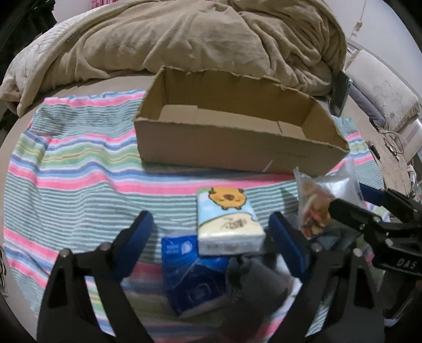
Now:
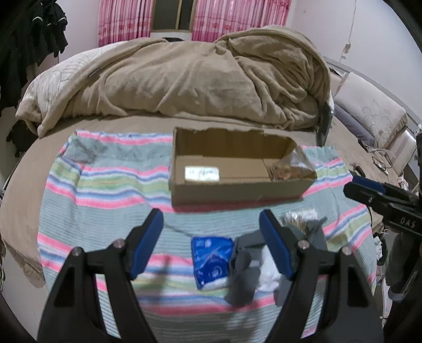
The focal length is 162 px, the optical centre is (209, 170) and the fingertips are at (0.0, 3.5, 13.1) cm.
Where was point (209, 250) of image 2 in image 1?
[189, 259]
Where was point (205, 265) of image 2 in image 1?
[183, 282]
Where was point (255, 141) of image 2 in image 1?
[268, 95]
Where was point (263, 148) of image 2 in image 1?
[278, 106]
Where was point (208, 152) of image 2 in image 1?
[205, 103]
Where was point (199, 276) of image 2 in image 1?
[172, 301]
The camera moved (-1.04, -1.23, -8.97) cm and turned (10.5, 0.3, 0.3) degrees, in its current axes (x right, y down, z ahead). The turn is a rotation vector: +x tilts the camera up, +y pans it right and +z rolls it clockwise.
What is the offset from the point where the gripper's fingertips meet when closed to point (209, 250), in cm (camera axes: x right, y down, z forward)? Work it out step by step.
Match in image 1: (189, 259)
Lens distortion: large, but it has little effect on this depth
With the camera's turn undone = (189, 259) rotated by (-10.5, -0.3, -0.3) degrees = (186, 303)
Disparity in y = 303 - 250 = 53 px
Pixels from centre = 303 - 170 = 133 px
Depth = (focal length * move down - pixels from centre * move ahead) / disparity = (162 * (-1.23) - 133 * (-8.97)) / 53 = (-199.26 - (-1193.01)) / 53 = 993.75 / 53 = 18.8 cm
Right of the camera ≈ 0.0 cm
Down from the camera ≈ 10.2 cm
From the fingertips = (right, down, depth) - fingertips = (0.0, 10.2, 18.8) - (0.0, 3.5, 13.1) = (0.0, 6.7, 5.7) cm
Would closing now pinch that exact spot? no
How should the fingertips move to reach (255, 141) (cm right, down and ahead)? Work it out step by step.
Match in image 1: (268, 95)
Lens distortion: too large to triangulate
Depth by eye ≈ 32.4 cm
Right of the camera ≈ 9.5 cm
Down from the camera ≈ -6.1 cm
From the fingertips = (right, down, depth) - fingertips = (9.5, -6.1, 32.4) - (0.0, 3.5, 13.1) = (9.5, -9.6, 19.3) cm
Would closing now pinch that exact spot? no
